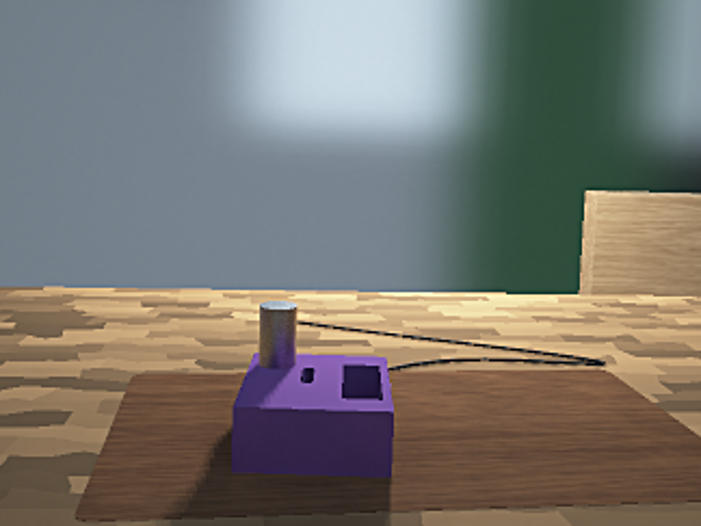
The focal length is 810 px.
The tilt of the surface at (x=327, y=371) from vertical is 90 degrees.
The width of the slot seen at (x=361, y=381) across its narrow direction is 3 cm.
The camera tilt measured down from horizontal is 11 degrees.
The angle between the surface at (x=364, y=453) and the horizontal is 90 degrees.
